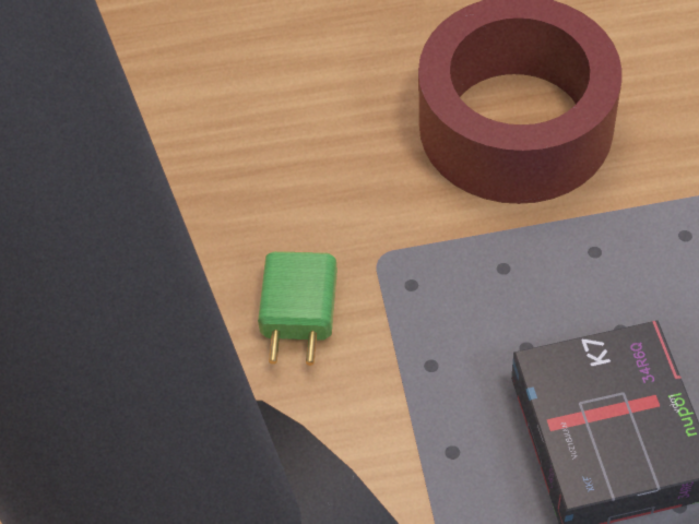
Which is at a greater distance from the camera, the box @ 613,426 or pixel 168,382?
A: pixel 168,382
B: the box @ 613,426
B

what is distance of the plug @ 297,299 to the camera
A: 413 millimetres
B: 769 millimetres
B

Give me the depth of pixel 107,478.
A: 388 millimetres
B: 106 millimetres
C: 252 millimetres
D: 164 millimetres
A

